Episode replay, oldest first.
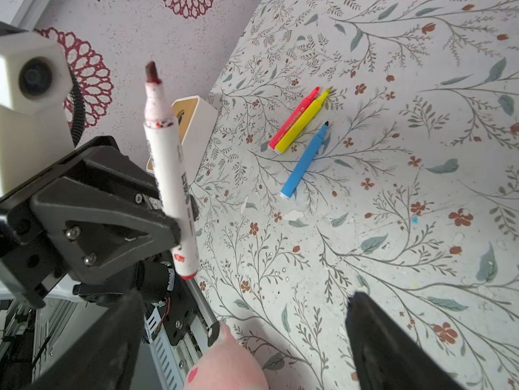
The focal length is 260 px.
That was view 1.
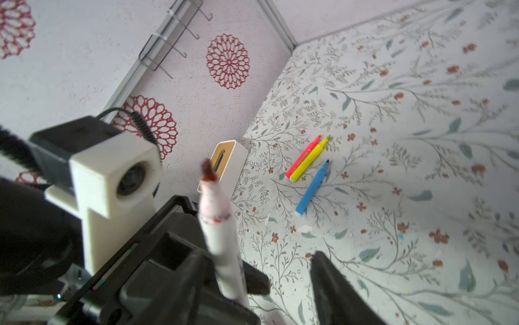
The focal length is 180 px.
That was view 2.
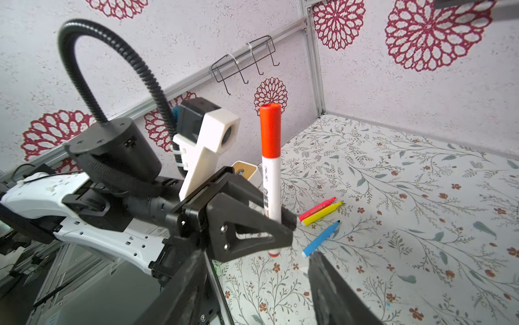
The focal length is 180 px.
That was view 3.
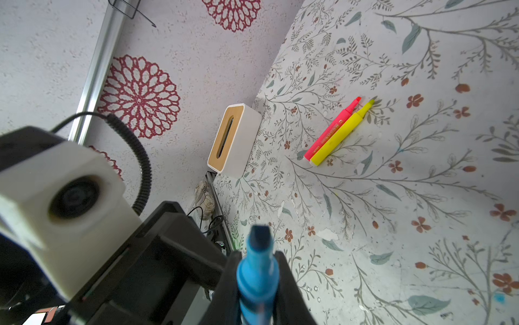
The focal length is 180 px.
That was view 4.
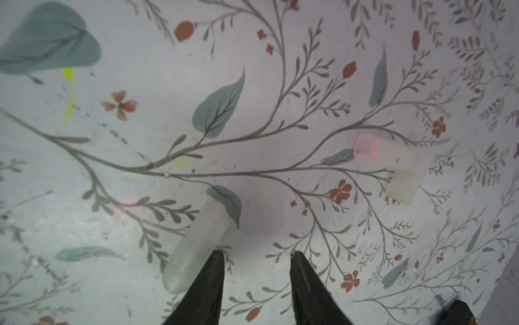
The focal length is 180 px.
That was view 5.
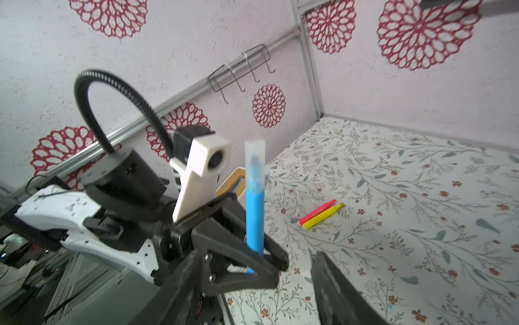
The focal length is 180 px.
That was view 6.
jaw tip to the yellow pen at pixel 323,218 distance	43.2 cm
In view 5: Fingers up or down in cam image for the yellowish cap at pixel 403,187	up
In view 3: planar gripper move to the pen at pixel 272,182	1.3 cm right, then 0.3 cm up
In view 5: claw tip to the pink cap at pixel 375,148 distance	9.3 cm
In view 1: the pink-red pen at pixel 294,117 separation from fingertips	35.7 cm
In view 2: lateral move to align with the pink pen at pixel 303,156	10.9 cm right
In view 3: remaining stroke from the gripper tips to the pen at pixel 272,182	6.4 cm
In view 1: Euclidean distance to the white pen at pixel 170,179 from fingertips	6.5 cm
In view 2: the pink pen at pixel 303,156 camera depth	41.4 cm
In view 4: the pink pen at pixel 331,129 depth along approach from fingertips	21.2 cm
